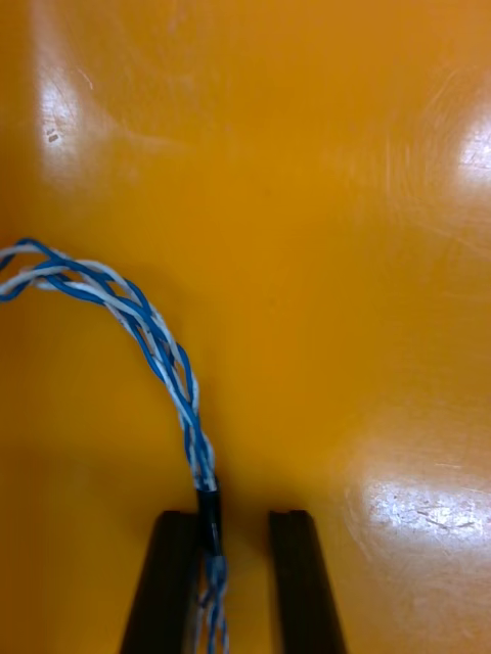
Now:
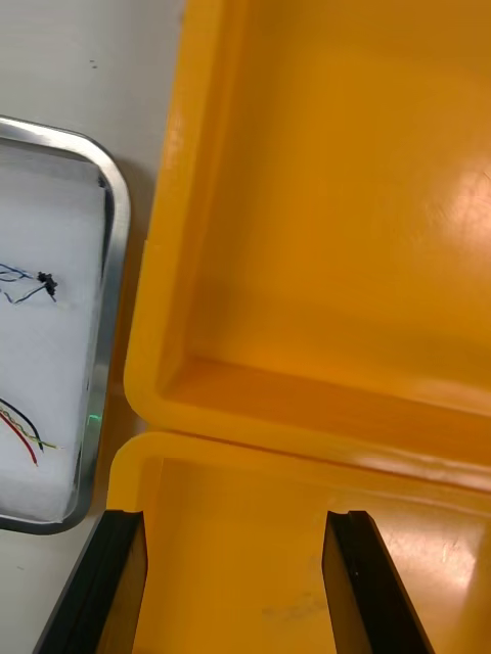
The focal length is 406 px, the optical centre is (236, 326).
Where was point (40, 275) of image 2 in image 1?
out of view
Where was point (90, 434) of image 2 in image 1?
out of view
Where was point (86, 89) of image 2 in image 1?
out of view
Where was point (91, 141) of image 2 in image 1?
out of view
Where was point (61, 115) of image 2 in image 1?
out of view
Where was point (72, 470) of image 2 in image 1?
out of view
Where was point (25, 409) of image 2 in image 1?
out of view
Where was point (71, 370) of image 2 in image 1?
out of view
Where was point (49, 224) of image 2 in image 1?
out of view
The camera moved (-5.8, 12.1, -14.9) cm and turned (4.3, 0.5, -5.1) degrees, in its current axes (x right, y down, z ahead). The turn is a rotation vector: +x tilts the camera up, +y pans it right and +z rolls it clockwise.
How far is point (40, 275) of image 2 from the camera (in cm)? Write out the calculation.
Match in image 1: out of view, so can't triangulate
Estimated depth ≈ 25.3 cm
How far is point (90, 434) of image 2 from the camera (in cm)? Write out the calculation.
Match in image 1: out of view, so can't triangulate
Estimated depth ≈ 25.6 cm
